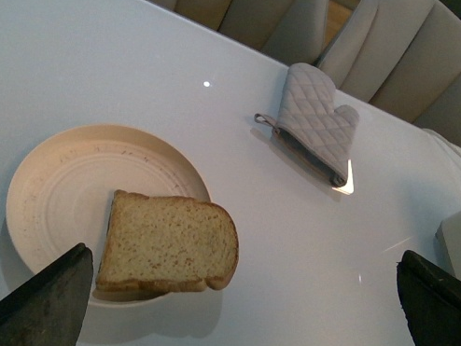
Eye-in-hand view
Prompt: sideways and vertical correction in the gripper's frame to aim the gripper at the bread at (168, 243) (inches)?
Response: left: 1.9 in / down: 6.8 in

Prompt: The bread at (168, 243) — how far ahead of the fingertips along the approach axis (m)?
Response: 0.217 m

